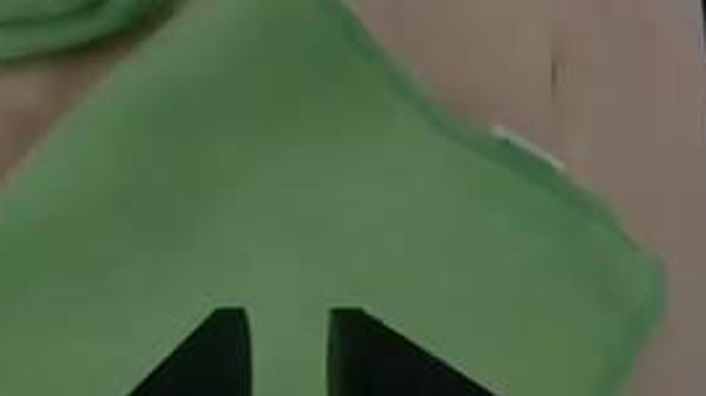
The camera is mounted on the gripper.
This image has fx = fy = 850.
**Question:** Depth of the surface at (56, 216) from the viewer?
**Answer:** Roughly 18.9 centimeters from the viewpoint.

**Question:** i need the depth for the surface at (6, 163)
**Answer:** Looks like 20.5 centimeters.

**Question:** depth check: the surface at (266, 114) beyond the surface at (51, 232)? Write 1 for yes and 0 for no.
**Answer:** 1

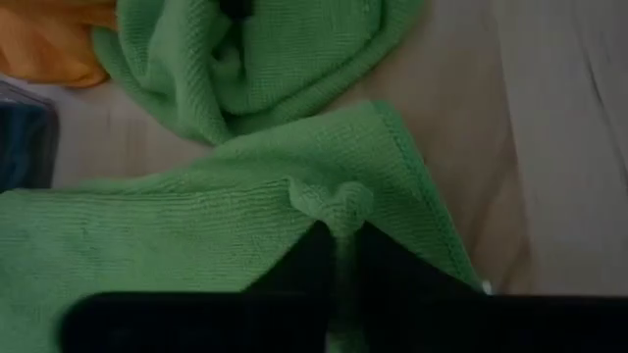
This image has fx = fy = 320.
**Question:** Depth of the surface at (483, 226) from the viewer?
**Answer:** Roughly 11.3 centimeters from the viewpoint.

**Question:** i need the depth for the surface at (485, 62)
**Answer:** Looks like 11.9 centimeters.

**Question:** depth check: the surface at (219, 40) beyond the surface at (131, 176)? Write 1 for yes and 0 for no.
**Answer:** 0

